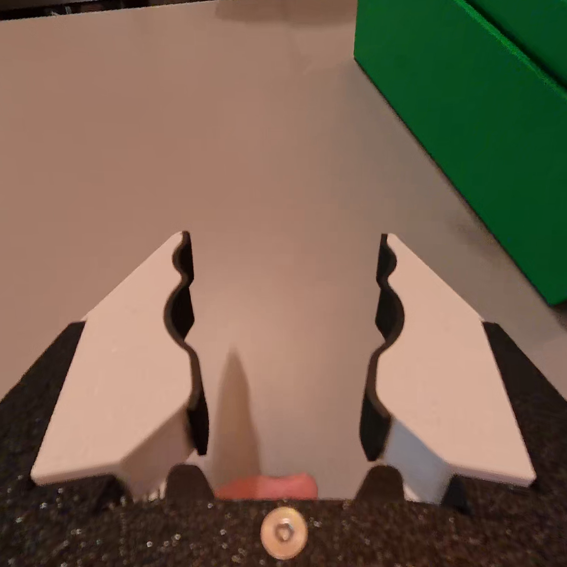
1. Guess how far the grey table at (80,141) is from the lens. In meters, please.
Approximately 0.29 meters.
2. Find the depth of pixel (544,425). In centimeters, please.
Approximately 7 centimeters.
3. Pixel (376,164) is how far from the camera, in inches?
Approximately 11 inches.
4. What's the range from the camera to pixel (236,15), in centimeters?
Approximately 36 centimeters.
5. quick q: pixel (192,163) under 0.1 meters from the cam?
Nope.
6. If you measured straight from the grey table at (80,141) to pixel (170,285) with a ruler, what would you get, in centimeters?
Approximately 25 centimeters.
